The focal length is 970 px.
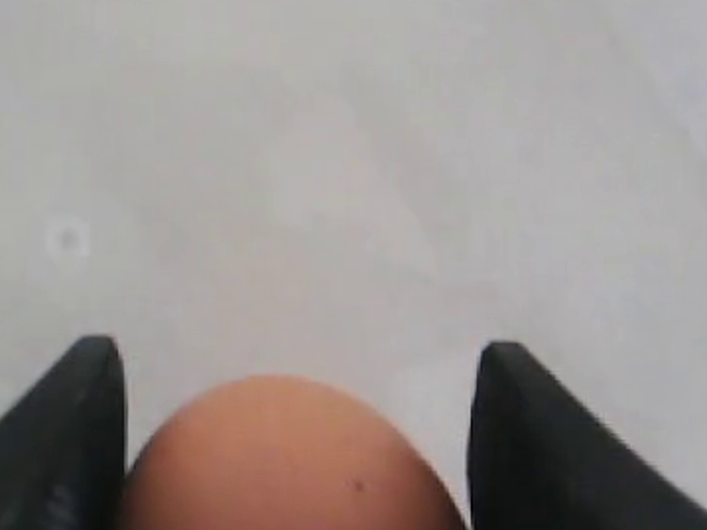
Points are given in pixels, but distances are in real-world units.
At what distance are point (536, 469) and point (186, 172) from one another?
9.3cm

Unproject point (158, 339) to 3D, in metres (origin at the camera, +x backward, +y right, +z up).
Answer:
(-0.173, -0.034, -0.013)

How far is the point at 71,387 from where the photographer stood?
102mm

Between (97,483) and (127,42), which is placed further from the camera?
(127,42)

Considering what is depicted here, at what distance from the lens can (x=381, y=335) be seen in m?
0.180

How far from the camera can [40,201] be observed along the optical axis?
0.543ft

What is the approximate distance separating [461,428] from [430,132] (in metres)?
0.055

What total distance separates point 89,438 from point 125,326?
0.237ft

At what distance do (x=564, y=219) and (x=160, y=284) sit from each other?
2.94 inches

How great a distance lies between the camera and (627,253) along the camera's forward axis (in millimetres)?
185

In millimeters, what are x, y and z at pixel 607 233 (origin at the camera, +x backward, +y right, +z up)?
(-184, 47, 6)

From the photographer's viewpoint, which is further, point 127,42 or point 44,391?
point 127,42

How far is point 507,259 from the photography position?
182mm

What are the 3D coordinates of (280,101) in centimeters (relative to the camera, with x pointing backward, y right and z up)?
(-17.0, -1.3, 2.9)

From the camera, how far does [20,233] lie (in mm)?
166

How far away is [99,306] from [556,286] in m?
0.083

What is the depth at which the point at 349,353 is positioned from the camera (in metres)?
0.179

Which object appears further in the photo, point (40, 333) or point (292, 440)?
point (40, 333)

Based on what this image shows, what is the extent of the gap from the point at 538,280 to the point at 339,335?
0.126 ft

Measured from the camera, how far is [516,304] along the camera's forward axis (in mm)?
183

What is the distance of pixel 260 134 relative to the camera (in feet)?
0.559
